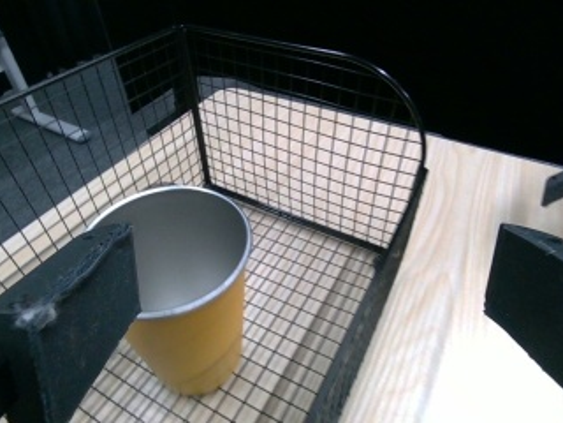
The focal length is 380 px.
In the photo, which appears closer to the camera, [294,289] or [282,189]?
[294,289]

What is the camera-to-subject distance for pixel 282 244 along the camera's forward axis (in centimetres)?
34.8

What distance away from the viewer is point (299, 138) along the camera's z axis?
480 mm

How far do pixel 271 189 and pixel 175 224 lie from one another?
187 mm

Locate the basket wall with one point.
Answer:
(363,325)

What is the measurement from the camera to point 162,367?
20.0 cm

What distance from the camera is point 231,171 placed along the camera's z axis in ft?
1.424

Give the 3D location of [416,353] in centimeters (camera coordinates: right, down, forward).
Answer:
(9.6, 10.1, 27.2)

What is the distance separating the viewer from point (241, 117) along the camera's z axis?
0.520m

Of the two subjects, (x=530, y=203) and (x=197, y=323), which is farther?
(x=530, y=203)

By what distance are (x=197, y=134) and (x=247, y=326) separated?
0.180 meters

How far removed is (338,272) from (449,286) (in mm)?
91

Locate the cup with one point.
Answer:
(187,291)

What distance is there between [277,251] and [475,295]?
16.7 centimetres

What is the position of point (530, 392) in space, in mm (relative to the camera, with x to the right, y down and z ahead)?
(165, 120, 252)

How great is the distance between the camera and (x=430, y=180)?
415 millimetres

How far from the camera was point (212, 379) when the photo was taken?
232 mm

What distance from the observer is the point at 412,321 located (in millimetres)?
291

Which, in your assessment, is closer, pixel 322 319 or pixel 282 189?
pixel 322 319
